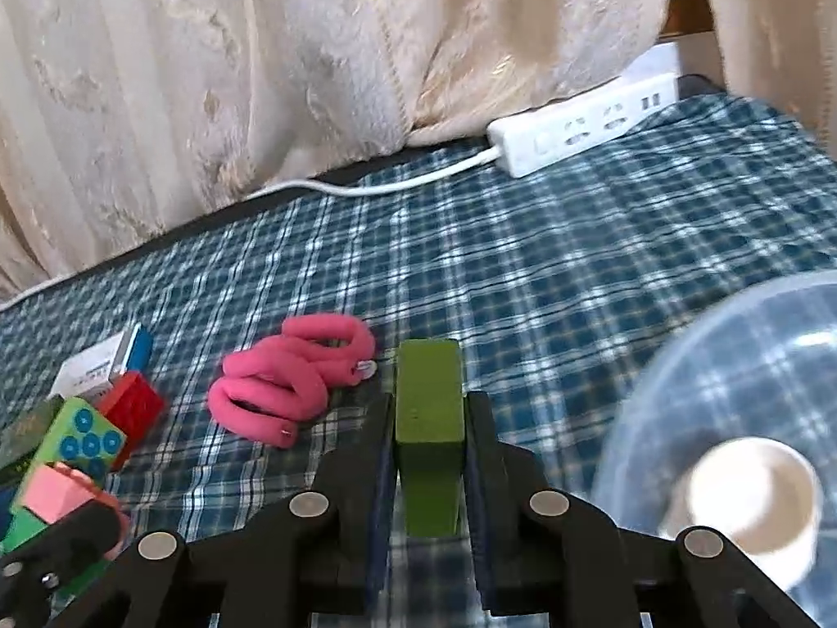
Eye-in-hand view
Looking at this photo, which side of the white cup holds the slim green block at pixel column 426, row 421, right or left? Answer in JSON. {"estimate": "left"}
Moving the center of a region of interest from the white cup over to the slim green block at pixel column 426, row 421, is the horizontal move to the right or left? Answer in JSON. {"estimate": "left"}
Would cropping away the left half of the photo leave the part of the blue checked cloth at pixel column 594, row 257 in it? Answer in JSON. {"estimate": "yes"}
